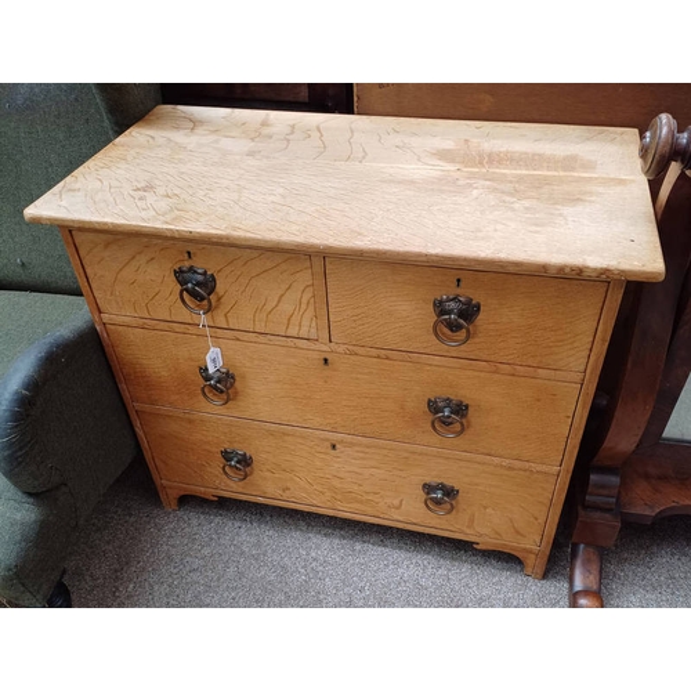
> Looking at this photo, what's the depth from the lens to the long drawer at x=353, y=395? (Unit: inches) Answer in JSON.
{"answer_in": 71.0}
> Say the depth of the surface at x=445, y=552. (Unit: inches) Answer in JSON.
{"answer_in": 82.1}
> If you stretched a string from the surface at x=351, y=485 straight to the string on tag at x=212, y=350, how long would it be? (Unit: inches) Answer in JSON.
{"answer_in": 16.2}
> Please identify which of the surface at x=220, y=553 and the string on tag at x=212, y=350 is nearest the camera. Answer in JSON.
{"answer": "string on tag at x=212, y=350"}
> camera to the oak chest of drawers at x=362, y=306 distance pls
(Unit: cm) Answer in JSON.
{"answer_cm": 166.9}
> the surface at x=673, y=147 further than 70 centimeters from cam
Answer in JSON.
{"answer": true}
